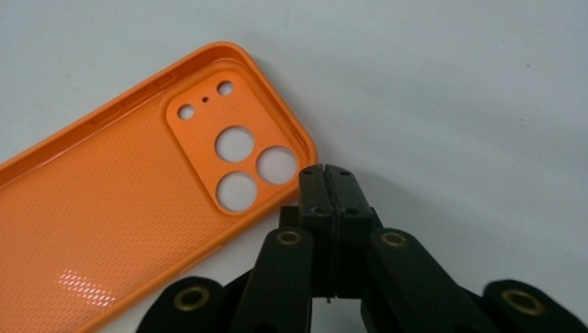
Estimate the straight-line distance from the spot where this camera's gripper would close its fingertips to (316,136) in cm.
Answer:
2.4

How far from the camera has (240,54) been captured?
0.13m

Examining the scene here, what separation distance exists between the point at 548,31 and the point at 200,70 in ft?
0.52

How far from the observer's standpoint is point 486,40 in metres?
0.13

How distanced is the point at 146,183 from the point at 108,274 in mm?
37

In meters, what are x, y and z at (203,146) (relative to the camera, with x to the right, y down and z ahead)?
(-0.039, -0.008, 0.129)

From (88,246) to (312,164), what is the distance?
95 mm

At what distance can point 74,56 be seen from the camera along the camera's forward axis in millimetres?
148

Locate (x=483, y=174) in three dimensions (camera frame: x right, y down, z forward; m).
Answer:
(0.073, 0.003, 0.116)

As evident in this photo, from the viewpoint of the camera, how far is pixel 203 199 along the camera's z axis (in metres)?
0.12

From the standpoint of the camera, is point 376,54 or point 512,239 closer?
point 512,239

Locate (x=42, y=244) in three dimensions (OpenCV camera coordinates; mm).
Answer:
(-101, 32, 121)

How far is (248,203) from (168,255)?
3.7cm

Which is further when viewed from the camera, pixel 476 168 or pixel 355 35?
pixel 355 35

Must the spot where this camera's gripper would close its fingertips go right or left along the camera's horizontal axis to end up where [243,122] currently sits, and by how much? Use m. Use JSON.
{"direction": "left", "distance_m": 0.031}

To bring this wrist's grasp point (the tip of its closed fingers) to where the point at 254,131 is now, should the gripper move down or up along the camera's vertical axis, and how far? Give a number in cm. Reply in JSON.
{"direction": "up", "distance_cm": 2.2}

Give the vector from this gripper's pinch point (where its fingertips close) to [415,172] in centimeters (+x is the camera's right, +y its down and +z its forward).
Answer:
(3.9, -0.4, 0.6)

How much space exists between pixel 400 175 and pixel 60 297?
139 mm

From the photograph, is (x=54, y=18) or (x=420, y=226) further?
(x=54, y=18)

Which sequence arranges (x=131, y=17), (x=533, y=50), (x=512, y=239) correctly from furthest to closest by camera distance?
(x=131, y=17), (x=533, y=50), (x=512, y=239)

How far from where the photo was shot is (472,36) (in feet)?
0.44

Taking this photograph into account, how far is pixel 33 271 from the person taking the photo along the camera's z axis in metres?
0.12

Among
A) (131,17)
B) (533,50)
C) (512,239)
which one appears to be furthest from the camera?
(131,17)

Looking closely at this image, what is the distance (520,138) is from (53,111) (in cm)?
20.4

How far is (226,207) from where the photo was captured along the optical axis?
12.1 cm

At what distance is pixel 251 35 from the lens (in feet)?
0.47

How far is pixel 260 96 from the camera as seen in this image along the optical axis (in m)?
0.13
